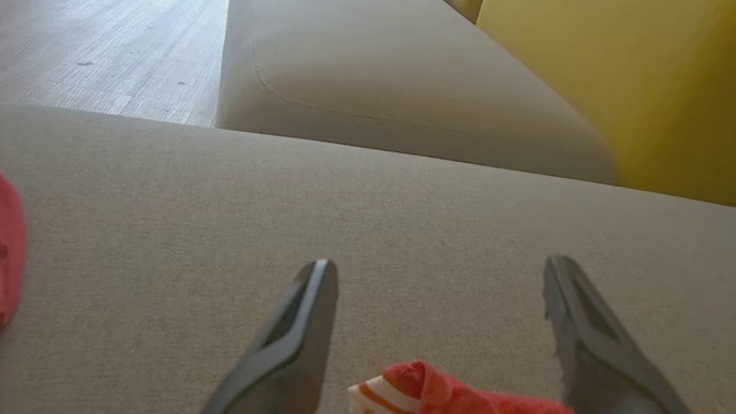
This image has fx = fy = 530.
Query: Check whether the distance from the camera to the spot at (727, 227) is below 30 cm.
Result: No.
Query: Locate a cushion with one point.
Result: (180, 249)
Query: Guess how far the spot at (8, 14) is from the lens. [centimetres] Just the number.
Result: 157.5
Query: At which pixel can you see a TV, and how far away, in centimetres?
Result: No TV visible.
